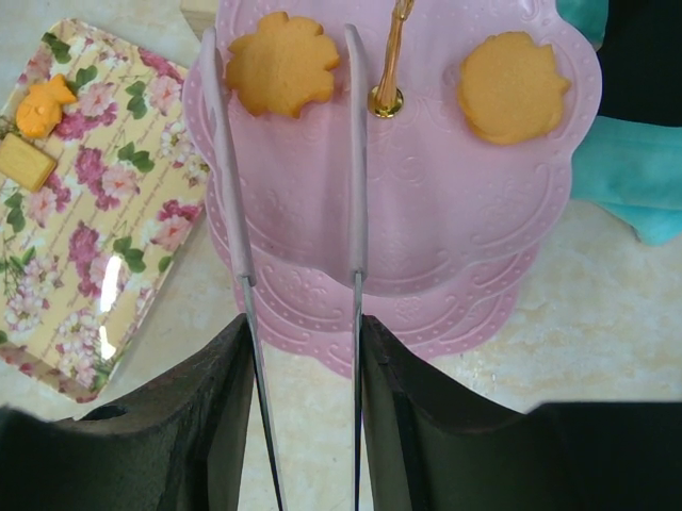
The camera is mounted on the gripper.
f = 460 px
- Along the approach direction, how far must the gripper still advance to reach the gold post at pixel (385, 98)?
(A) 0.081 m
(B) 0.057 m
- A
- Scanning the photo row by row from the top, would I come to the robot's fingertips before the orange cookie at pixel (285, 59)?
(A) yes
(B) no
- B
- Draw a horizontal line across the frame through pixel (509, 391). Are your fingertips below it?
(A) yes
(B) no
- B
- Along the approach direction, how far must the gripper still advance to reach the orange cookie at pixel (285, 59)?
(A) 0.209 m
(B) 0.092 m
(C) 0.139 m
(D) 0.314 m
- B
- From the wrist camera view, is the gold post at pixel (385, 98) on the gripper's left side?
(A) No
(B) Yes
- A
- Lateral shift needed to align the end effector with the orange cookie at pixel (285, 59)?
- left 0.010 m
